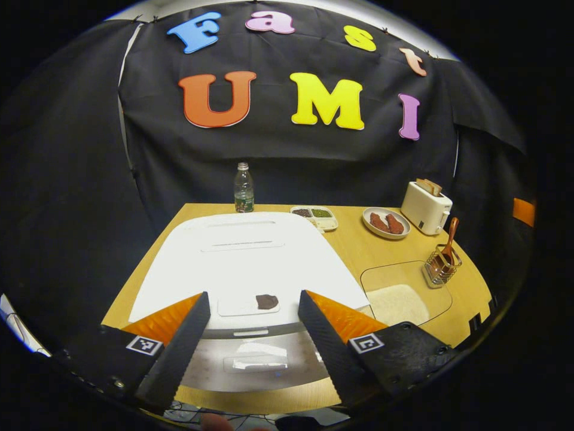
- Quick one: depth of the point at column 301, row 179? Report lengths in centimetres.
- 78.7 cm from the camera.
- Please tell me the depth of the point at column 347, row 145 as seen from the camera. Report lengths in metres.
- The depth is 0.750 m.
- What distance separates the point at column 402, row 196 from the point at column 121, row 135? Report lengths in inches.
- Roughly 52.7 in in a straight line.
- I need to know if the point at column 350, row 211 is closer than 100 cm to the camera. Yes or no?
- Yes
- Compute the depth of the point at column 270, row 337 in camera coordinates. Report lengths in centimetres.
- Estimated at 14.6 cm.
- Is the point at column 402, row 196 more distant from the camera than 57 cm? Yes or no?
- Yes
